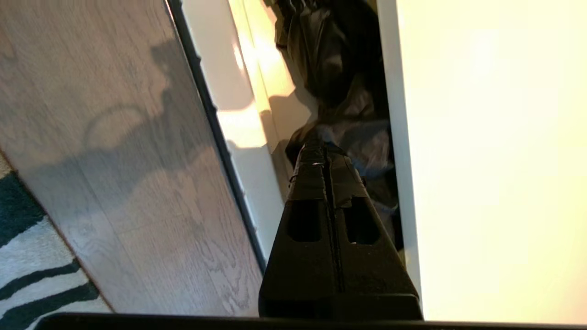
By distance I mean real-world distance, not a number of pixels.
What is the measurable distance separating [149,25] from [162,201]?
310 mm

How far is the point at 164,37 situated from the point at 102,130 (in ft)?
0.625

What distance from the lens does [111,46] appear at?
0.465 m

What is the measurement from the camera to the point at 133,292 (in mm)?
619

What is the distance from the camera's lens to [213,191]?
586 millimetres

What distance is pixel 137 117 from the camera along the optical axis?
50.8 centimetres

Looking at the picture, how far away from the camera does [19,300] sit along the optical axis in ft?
1.829

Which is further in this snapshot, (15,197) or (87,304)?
(87,304)

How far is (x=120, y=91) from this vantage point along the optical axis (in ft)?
1.604

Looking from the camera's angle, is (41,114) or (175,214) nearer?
(41,114)

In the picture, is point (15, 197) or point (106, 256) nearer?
point (15, 197)

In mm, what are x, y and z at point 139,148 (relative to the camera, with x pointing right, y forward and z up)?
(-278, 526, 32)

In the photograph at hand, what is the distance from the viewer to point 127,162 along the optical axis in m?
0.529

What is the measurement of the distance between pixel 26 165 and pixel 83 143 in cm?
9.8

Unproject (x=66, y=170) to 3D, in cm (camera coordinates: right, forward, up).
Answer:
(-39.7, 50.9, -0.7)

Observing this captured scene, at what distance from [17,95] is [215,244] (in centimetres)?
41.9

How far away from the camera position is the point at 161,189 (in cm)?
55.9

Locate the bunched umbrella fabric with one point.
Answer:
(339, 68)
